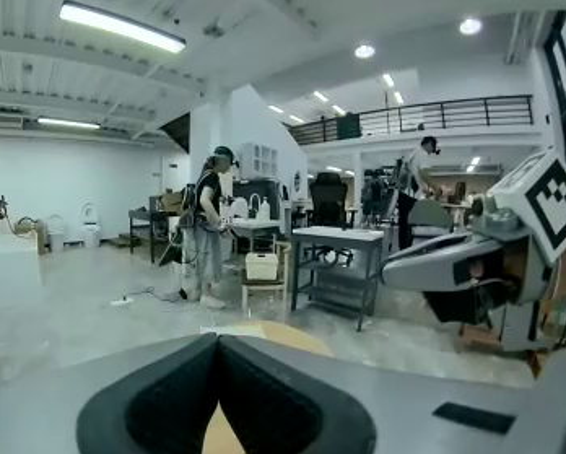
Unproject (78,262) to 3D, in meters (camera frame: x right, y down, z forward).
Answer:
(-3.339, 0.656, 3.143)

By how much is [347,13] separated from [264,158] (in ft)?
10.960

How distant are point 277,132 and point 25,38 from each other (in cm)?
503.1

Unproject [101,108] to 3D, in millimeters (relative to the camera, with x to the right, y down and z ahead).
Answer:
(-3173, -2205, 3333)

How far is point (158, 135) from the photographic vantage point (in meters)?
5.409

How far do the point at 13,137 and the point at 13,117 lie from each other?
1.708 ft

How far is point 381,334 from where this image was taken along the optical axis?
1969mm

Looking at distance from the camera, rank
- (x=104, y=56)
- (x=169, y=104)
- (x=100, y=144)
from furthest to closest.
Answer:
(x=100, y=144) > (x=169, y=104) > (x=104, y=56)

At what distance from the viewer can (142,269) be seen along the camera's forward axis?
10.648 ft

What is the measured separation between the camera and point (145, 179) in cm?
550.4

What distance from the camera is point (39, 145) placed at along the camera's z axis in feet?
10.950

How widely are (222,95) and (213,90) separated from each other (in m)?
0.152

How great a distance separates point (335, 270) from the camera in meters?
2.524

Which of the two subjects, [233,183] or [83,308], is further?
[233,183]

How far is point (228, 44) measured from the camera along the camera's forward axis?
2.434 m

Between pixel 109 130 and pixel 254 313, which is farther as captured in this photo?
pixel 109 130

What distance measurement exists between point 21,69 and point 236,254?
4.101 m

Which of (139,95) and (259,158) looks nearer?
(139,95)

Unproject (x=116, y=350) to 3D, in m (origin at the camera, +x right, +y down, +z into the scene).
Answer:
(-1.096, 0.891, 1.332)

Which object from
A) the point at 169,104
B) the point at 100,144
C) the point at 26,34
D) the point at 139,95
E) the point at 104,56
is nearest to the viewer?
the point at 26,34

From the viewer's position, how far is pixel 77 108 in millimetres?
2980

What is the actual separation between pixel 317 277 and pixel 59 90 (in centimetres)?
472.4

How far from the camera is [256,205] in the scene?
3.060 m
